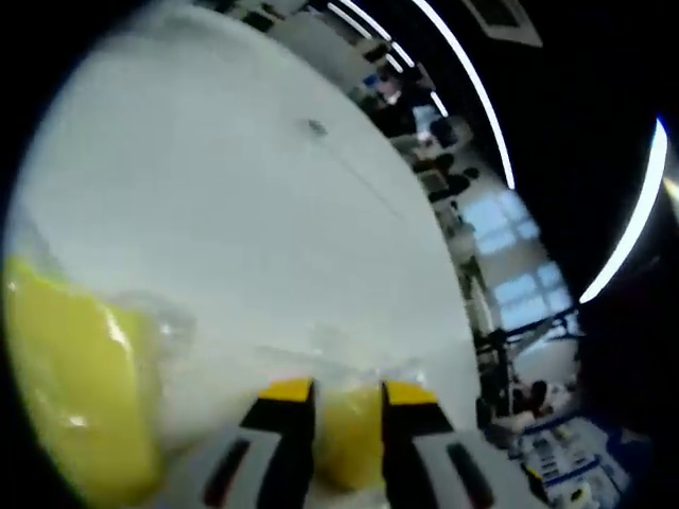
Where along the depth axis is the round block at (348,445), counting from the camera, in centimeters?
12.1 centimeters
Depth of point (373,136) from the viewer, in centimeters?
59.0 centimeters
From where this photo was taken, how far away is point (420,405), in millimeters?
81 millimeters
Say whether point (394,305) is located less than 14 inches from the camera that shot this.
Yes
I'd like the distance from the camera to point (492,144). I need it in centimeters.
373.8 centimeters
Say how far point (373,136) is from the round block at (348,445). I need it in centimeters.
73.1 centimeters
